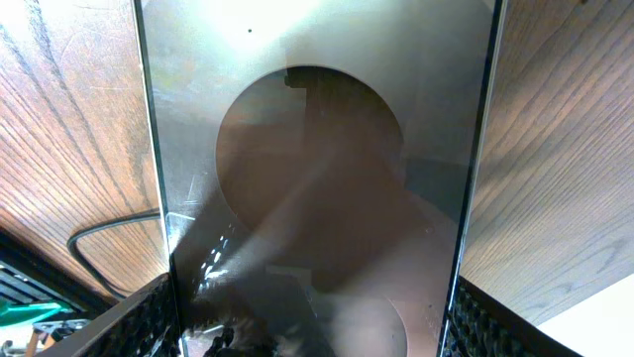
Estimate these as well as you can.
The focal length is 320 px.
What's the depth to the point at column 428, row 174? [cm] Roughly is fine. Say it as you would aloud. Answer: eight centimetres
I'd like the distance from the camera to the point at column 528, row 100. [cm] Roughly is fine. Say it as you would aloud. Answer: twenty-one centimetres
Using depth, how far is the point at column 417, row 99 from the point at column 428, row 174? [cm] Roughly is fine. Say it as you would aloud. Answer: two centimetres
